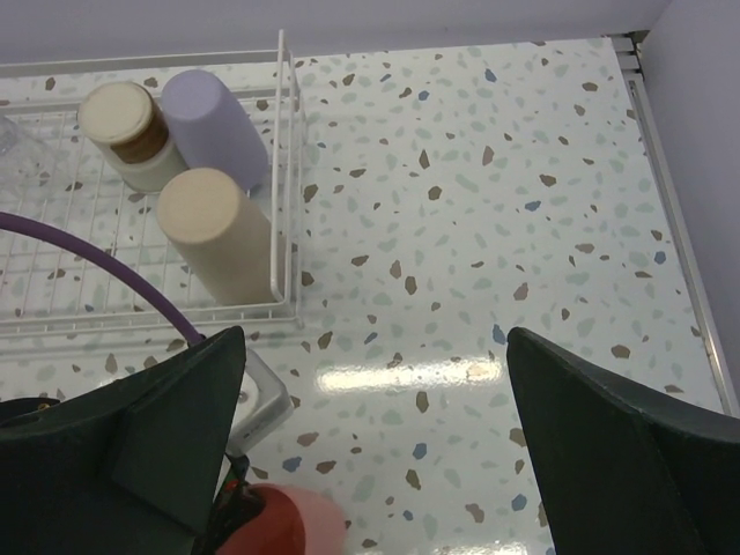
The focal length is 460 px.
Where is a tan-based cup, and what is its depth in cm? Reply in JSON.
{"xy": [125, 127], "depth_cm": 39.0}
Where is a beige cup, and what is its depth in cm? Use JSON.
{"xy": [215, 232], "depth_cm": 31.2}
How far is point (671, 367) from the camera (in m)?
0.45
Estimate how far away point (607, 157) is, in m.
0.53
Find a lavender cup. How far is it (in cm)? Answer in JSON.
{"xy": [221, 127], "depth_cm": 38.5}
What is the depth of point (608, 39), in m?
0.58
